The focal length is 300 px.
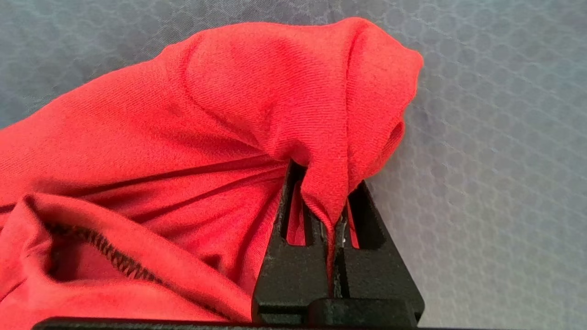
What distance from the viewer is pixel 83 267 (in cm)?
13.3

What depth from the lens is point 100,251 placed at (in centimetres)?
13.1

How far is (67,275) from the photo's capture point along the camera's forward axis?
0.133 m

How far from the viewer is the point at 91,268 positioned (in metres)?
0.133

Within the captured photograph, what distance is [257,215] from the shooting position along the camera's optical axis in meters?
0.132

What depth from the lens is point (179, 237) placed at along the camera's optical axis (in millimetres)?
135

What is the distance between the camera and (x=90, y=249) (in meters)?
0.132

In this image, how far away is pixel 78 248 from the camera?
0.434ft

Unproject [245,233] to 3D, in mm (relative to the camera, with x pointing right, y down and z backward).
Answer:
(-22, 31, -132)

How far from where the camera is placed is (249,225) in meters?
0.132
